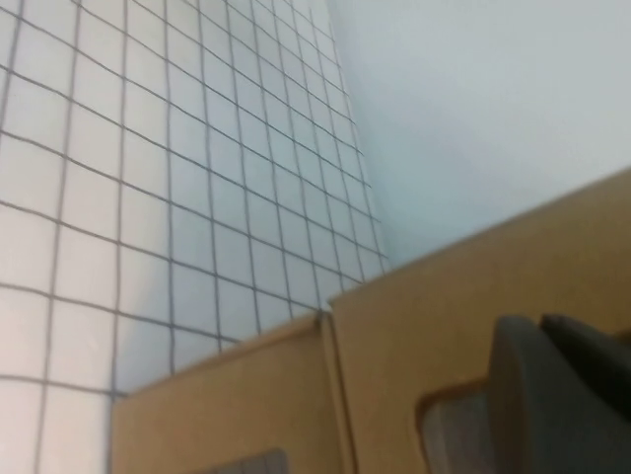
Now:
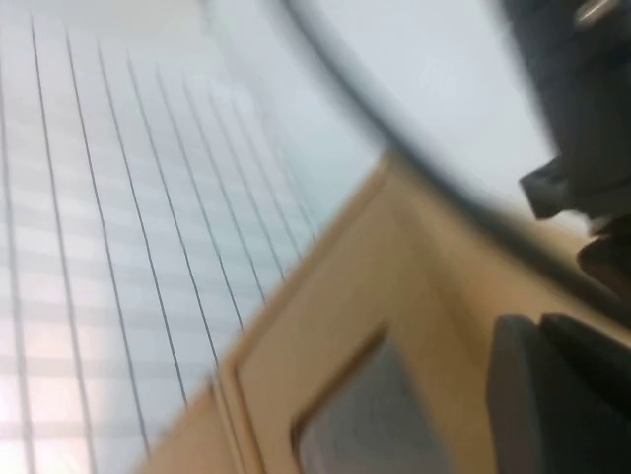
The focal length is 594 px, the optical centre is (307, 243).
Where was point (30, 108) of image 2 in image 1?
out of view
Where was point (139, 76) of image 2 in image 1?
out of view
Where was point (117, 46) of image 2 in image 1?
out of view
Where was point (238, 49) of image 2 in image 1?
out of view
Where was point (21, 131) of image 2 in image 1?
out of view
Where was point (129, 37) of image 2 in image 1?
out of view
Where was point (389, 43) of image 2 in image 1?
out of view
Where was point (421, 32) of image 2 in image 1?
out of view
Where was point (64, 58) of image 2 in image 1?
out of view
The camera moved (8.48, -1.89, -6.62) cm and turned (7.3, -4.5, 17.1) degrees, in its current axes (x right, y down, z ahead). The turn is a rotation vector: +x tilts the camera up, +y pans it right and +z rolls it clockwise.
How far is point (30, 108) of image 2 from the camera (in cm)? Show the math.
Match in image 1: out of view, so can't triangulate
Estimated depth ≈ 61.5 cm
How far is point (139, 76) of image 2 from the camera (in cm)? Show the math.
Match in image 1: out of view, so can't triangulate
Estimated depth ≈ 80.1 cm
